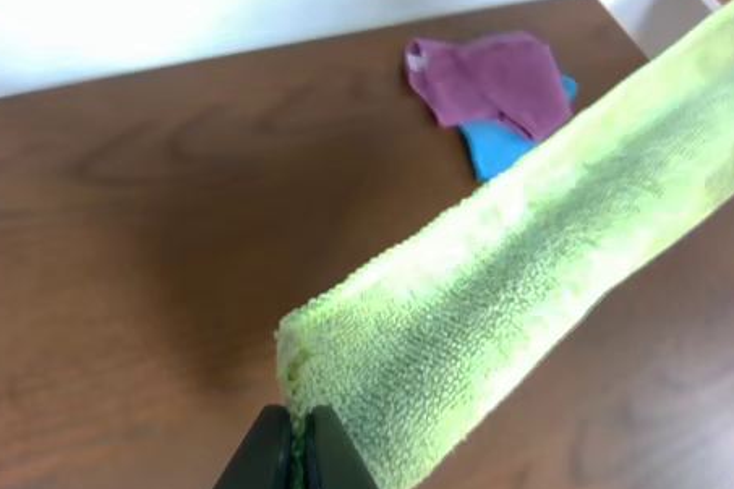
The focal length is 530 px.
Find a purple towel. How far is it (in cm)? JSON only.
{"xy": [486, 80], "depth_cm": 66.1}
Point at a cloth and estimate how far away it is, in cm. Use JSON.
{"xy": [496, 146], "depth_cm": 63.7}
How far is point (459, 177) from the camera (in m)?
0.624
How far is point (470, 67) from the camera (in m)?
0.666
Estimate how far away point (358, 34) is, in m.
0.686
